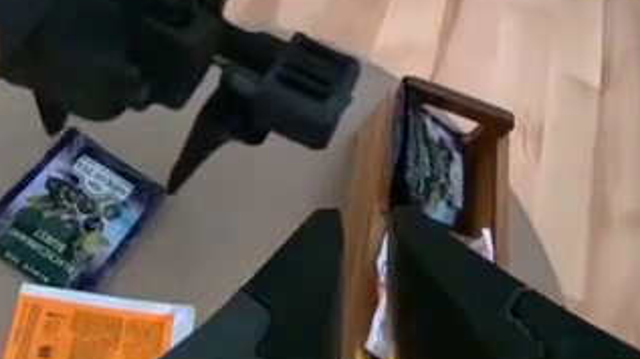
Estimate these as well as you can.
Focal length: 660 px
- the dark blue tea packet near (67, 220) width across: 0.064 m.
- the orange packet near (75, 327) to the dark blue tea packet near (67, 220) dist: 0.054 m.
